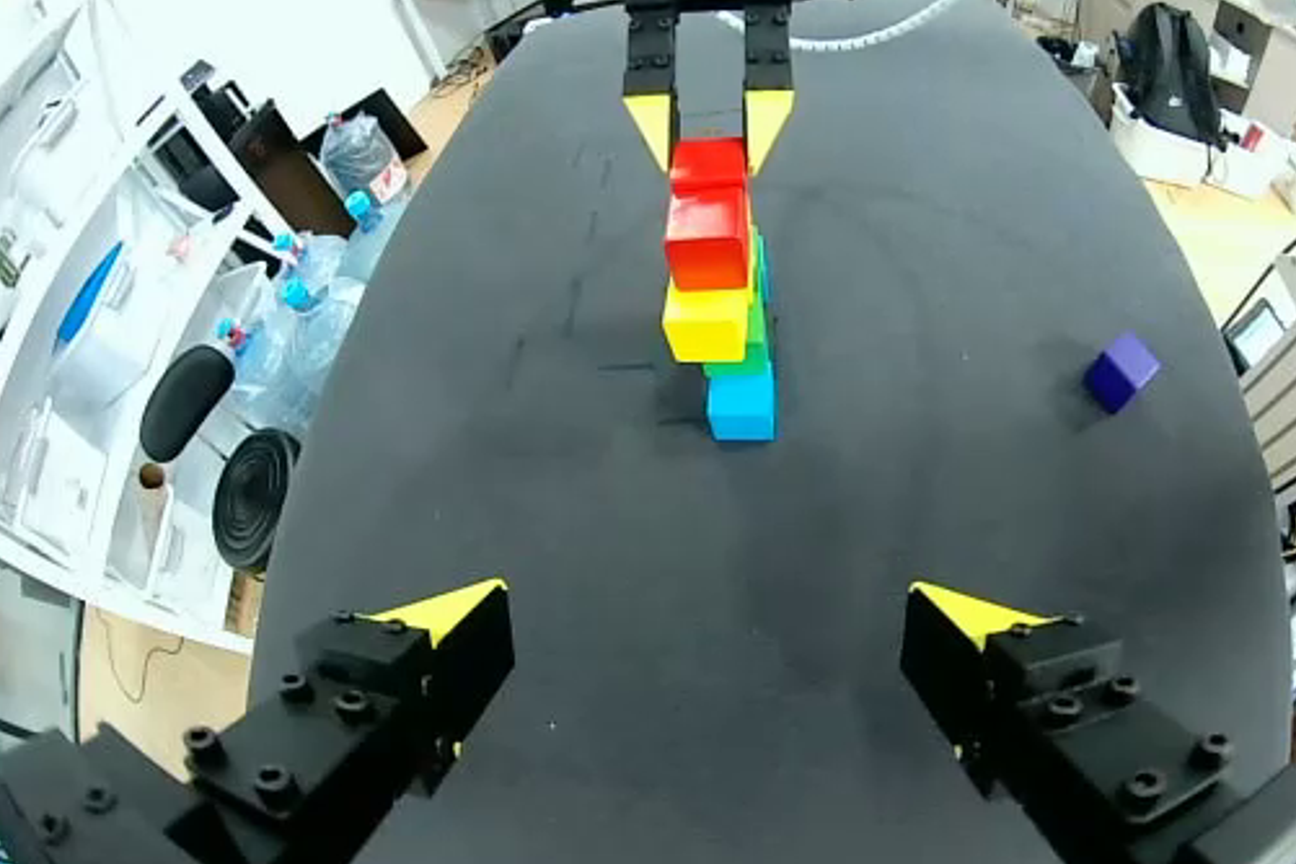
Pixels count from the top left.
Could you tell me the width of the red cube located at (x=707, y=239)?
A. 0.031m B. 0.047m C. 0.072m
A
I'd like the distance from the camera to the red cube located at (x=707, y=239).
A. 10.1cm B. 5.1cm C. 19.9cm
C
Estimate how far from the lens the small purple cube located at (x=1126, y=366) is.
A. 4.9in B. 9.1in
B
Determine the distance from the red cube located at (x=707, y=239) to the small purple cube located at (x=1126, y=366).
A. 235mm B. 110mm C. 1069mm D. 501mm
A
